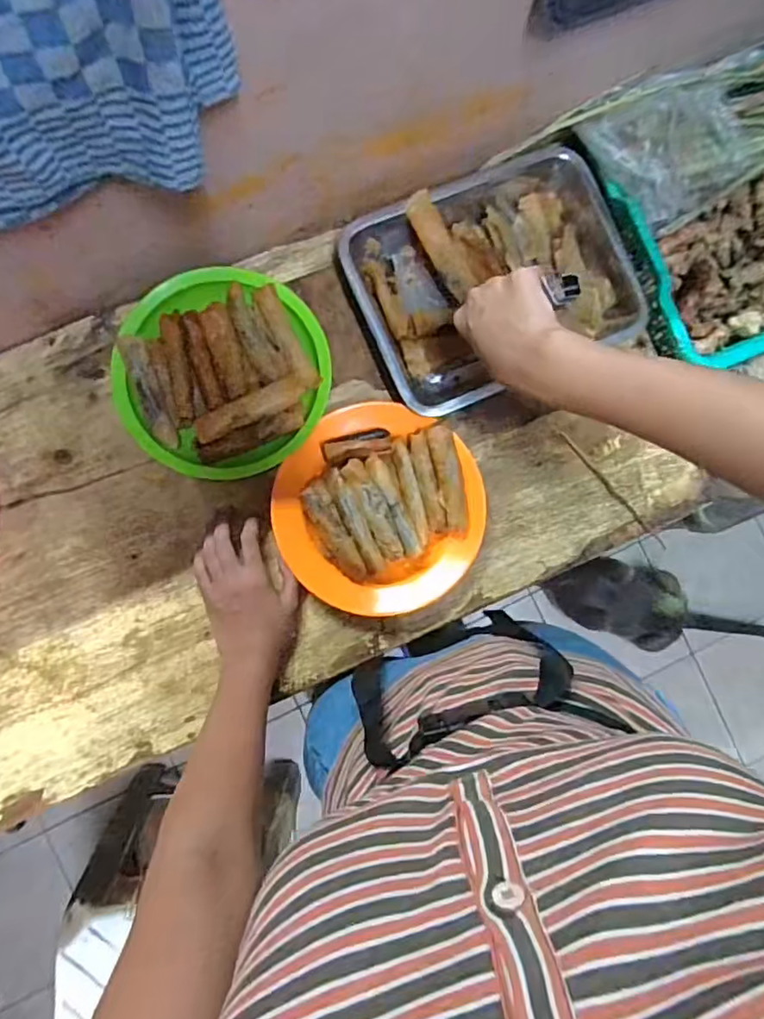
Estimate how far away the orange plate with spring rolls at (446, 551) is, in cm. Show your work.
Endpoints: (269, 509), (487, 509)
True size ≈ 22.2 cm
Size in the image = 487 - 269 = 218 px
Focal length ≈ 590 px
Depth = focal length * true size / size in the image = 590 * 22.2 / 218 = 60.1 cm
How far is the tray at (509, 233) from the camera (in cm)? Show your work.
Endpoints: (363, 328), (617, 228)
True size ≈ 28.6 cm
Size in the image = sqrt((617 - 363)^2 + (328 - 228)^2) = 273 px
Depth = focal length * true size / size in the image = 590 * 28.6 / 273 = 61.8 cm
